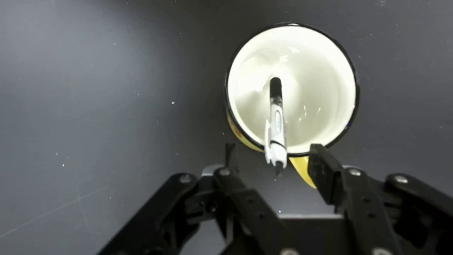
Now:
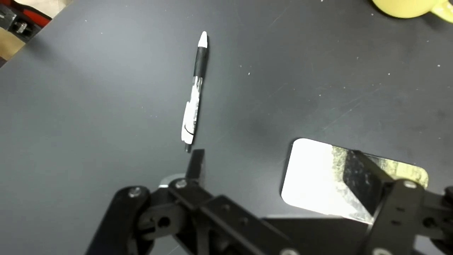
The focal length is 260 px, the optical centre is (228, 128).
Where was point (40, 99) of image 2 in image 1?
out of view
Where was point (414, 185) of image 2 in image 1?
on the gripper
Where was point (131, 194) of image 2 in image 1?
on the gripper
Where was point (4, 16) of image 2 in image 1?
out of view
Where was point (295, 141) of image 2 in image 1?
out of view
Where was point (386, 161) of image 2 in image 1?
out of view
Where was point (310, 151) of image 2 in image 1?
out of view
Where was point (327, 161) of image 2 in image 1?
out of view
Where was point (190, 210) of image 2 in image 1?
on the gripper
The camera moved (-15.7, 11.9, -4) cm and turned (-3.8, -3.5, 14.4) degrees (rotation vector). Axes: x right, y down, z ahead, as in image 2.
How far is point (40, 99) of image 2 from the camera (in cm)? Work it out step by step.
Same point in image 1: out of view, so can't triangulate
Estimated depth ≈ 31.3 cm
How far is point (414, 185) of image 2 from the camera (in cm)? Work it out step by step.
Same point in image 1: it moves with the camera, so can't triangulate
Estimated depth ≈ 11.5 cm
